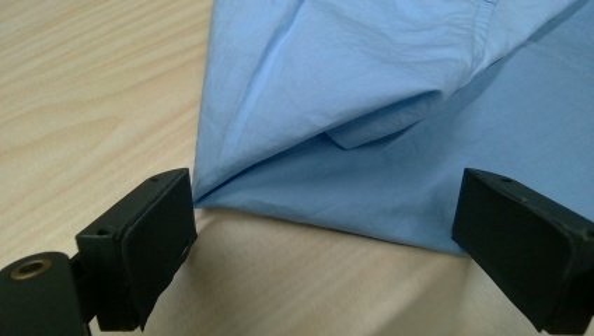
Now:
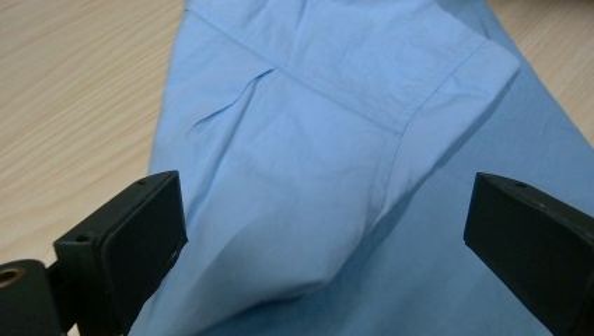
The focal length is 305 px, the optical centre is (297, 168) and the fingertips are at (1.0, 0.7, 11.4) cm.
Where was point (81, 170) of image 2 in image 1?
[131, 66]
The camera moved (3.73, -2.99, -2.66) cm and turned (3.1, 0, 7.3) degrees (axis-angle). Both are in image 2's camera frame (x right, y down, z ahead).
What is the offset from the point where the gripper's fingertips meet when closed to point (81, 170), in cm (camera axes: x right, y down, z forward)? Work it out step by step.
Match in image 1: (131, 66)
Lens distortion: small
Without the rotation = (131, 66) rotated by (-3.1, 0, -7.3) degrees = (123, 105)
Disparity in y = 105 - 170 = -65 px
Pixels from centre = 105 - 168 = -63 px
Depth = (focal length · move down - pixels from centre · move ahead) / disparity = (305 · (-2.99) - (-63) · (-2.66)) / (-65) = (-911.95 - 167.58) / (-65) = -1079.53 / (-65) = 16.6 cm
Right of the camera = (x - centre x) · depth / focal length = (81 - 297) · 16.6 / 305 = -11.8 cm
Down from the camera = (y - centre y) · depth / focal length = (170 - 168) · 16.6 / 305 = 0.1 cm
Offset = (right, down, depth) - fingertips = (-11.8, 0.1, 16.6) - (1.0, 0.7, 11.4) = (-12.8, -0.6, 5.2) cm
Between the fingers? no
